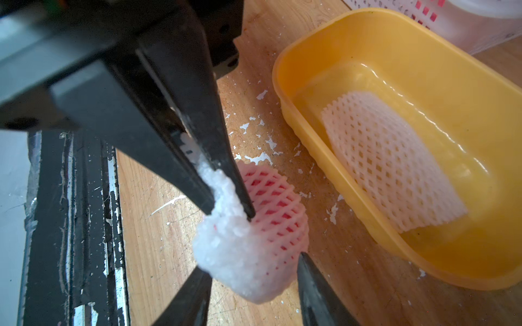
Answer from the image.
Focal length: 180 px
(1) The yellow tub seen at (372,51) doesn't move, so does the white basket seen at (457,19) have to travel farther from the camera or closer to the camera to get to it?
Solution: farther
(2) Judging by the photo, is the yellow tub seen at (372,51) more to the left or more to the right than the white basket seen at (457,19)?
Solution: left
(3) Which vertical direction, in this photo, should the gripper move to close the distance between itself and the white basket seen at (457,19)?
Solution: up
